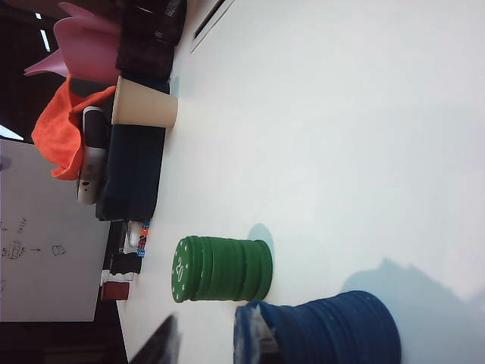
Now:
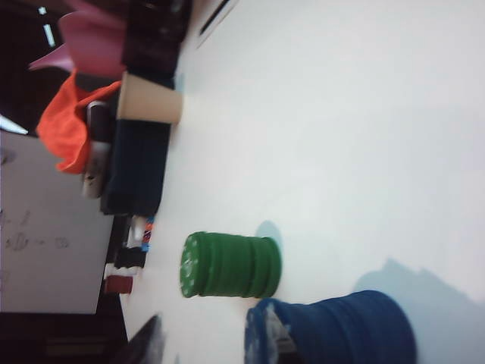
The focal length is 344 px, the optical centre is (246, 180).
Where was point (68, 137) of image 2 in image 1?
[63, 143]
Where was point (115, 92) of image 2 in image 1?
[109, 97]
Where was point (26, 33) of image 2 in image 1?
[22, 40]
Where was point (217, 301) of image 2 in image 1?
[210, 305]
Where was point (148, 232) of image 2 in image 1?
[143, 237]
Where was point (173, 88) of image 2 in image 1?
[167, 92]
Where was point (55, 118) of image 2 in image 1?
[50, 124]
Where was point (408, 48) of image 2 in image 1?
[391, 50]
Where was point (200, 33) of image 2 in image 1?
[195, 36]
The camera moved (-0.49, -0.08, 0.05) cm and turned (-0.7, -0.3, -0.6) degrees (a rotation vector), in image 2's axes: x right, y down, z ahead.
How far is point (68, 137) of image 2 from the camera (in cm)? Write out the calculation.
Match in image 1: (63, 143)
Lens distortion: small
Corrected for the turn = (63, 143) rotated by (0.7, 0.3, 0.6) degrees = (65, 137)
Shift in x = 65 - 68 = -3 px, too small to triangulate
Depth by eye ≈ 62.1 cm
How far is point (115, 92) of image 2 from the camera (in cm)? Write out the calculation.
Match in image 1: (109, 97)
Lens distortion: small
Corrected for the turn = (109, 97) rotated by (0.7, 0.3, 0.6) degrees = (112, 91)
Shift in x = 112 - 115 = -3 px, too small to triangulate
Depth by eye ≈ 70.7 cm
